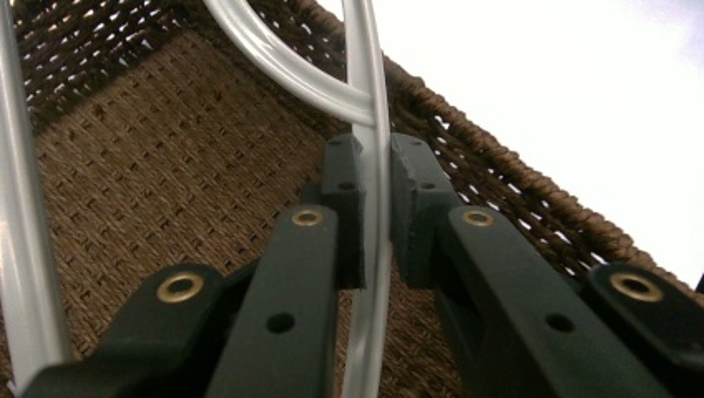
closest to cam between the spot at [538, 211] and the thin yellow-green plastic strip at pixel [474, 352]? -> This photo doesn't show any thin yellow-green plastic strip.
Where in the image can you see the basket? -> [168, 166]
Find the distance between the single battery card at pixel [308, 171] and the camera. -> This photo doesn't show any single battery card.
